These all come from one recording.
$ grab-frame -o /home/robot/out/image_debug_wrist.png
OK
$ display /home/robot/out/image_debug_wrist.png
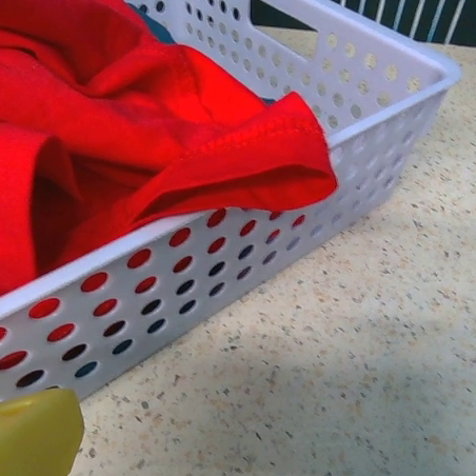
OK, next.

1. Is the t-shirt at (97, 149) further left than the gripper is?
Yep.
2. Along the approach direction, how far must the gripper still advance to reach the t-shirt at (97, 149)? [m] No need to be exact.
0.09
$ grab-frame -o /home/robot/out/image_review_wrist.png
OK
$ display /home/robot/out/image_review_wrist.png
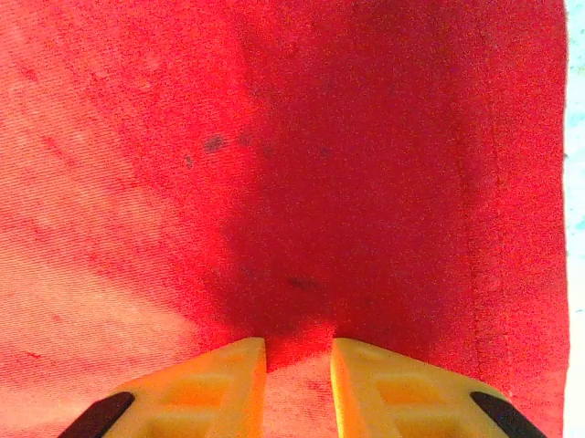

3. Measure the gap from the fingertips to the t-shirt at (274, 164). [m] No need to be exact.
0.05
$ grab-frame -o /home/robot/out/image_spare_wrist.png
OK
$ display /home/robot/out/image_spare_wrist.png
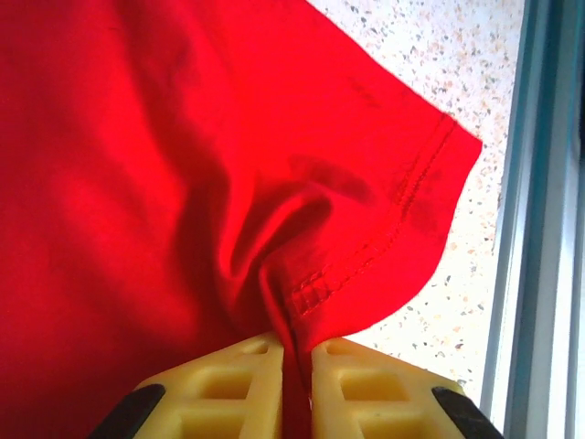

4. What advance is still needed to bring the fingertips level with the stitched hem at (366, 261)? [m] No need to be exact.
0.03
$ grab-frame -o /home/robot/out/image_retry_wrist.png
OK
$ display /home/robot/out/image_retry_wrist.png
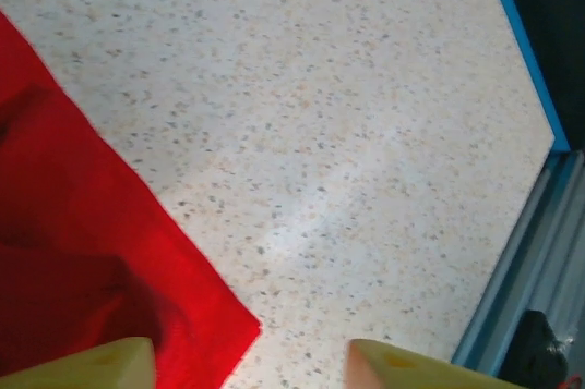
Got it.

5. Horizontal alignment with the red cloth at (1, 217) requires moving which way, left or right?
left
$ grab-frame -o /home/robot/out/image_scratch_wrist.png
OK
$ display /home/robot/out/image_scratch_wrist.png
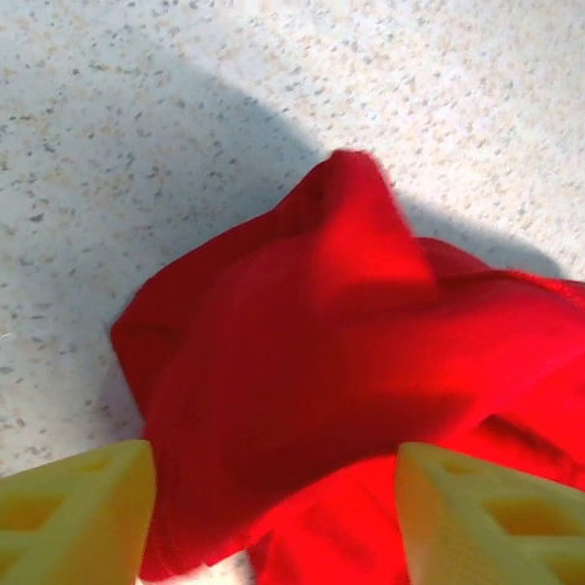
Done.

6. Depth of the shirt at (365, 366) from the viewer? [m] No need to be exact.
0.11
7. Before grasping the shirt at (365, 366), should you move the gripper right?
Yep.
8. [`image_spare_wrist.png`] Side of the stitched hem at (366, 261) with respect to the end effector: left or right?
right
